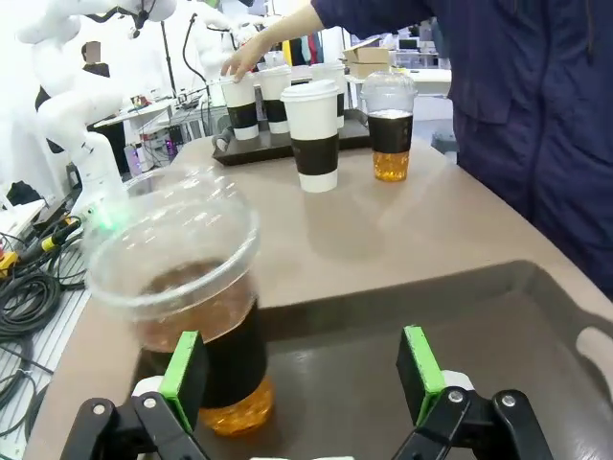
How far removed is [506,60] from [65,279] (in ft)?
3.15

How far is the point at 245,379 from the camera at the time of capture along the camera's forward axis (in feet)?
0.61

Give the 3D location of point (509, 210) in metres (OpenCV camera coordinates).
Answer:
(0.296, -0.042, 0.450)

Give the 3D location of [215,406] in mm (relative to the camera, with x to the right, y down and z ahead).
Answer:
(-54, 100, 185)

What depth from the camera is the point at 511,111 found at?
432 millimetres

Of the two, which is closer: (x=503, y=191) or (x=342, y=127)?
(x=503, y=191)

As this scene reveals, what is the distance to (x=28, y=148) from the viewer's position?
2454 mm

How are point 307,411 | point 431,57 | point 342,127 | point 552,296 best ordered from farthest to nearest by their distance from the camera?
point 431,57, point 342,127, point 552,296, point 307,411

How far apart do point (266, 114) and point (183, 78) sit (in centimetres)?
206.5

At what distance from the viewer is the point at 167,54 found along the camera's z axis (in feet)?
7.48

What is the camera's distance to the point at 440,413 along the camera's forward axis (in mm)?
83

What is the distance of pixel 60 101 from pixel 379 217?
77.4cm

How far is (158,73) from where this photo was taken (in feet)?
7.69

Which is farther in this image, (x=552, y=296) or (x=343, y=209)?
(x=343, y=209)

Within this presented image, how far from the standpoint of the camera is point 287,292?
357 millimetres

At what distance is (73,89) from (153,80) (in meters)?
1.92

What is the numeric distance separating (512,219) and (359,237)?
0.734ft

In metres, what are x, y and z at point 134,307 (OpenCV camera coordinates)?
(-0.070, 0.028, 0.127)

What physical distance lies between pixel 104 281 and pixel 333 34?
5188 mm

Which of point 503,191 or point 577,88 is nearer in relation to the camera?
point 577,88

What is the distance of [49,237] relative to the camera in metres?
0.71

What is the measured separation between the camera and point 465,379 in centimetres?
10.0

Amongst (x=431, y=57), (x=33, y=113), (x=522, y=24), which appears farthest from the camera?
(x=431, y=57)
